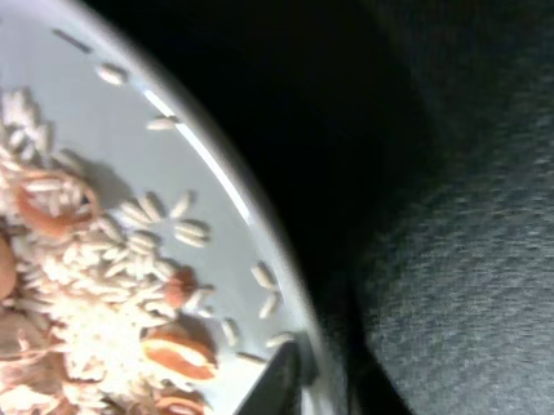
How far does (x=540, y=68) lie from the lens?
6.1cm

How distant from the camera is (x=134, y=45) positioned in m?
0.083

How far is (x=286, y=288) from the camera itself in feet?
0.285

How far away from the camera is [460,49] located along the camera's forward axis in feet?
0.210

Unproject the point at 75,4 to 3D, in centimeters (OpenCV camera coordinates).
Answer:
(-3.7, -3.7, 8.2)

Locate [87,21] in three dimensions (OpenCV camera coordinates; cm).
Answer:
(-3.5, -3.4, 8.2)

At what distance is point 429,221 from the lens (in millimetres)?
76

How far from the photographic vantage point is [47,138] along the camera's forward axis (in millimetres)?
88

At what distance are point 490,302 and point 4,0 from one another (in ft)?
0.354

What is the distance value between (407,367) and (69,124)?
0.087 meters

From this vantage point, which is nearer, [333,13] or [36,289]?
[333,13]

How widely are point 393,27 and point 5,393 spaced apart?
4.52 inches

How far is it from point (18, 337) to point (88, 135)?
0.160 feet

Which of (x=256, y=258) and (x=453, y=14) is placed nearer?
(x=453, y=14)

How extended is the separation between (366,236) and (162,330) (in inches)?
1.95

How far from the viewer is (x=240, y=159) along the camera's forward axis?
0.277 ft

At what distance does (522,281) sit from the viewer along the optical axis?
0.074 m

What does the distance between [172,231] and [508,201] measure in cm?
6.5

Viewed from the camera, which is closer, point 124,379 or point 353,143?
point 353,143

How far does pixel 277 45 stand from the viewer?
0.074 metres

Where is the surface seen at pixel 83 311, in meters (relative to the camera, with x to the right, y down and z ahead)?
(-0.042, 0.023, 0.097)
